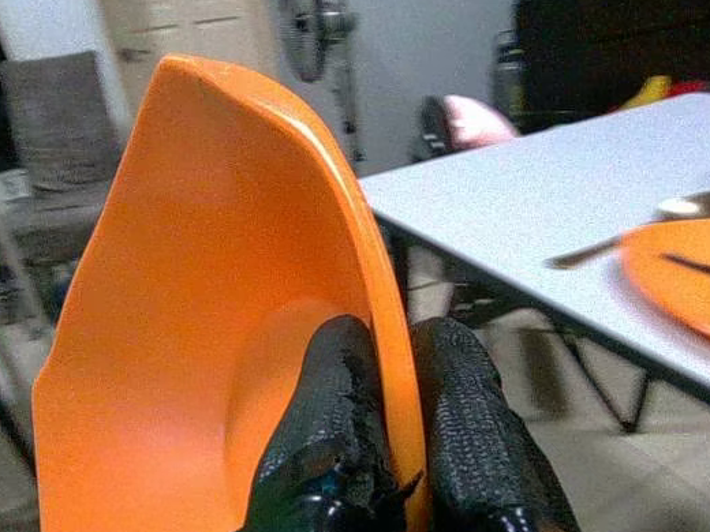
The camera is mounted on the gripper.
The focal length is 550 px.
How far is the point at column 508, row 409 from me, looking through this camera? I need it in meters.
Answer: roughly 0.070 m
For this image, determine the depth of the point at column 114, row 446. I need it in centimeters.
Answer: roughly 18.8 cm
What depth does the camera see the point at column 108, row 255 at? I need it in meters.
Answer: roughly 0.178 m
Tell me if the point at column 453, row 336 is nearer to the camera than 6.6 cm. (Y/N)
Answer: N
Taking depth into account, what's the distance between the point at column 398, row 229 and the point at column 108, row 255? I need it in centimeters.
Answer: roughly 42.5 cm
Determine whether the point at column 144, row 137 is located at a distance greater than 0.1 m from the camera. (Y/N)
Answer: Y
